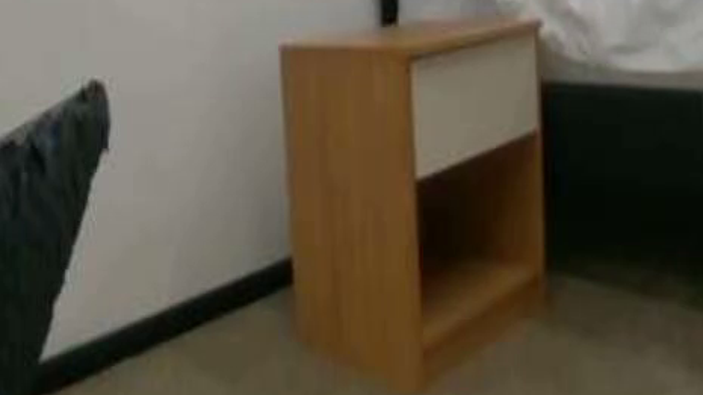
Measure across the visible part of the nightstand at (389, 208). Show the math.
Real size ~ 49.4 cm
Endpoints: (291, 213), (541, 201)
Size in pixels = sqrt((541 - 291)**2 + (213 - 201)**2) = 250 px
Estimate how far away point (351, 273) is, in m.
1.32
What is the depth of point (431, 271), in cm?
148.7
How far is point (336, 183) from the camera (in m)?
1.32
